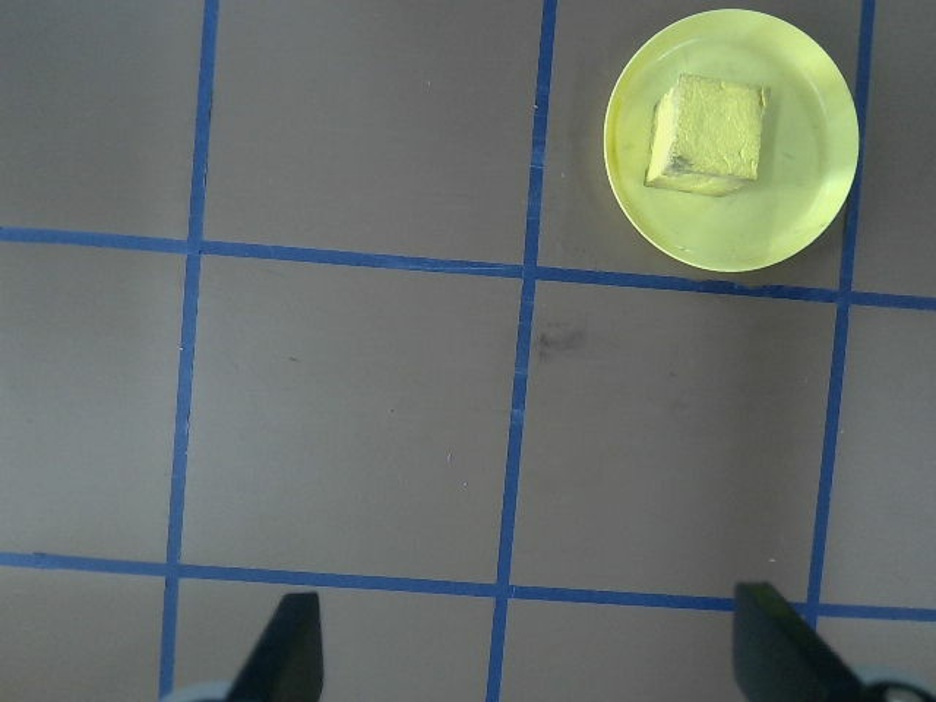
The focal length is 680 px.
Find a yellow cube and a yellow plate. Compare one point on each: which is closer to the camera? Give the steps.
Yellow cube: pixel (707, 117), depth ≈ 43.1 cm
Yellow plate: pixel (746, 230), depth ≈ 49.5 cm
Depths: 43.1 < 49.5
Answer: yellow cube
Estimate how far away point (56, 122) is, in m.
0.478
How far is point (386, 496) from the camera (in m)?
0.499
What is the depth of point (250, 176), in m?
0.484
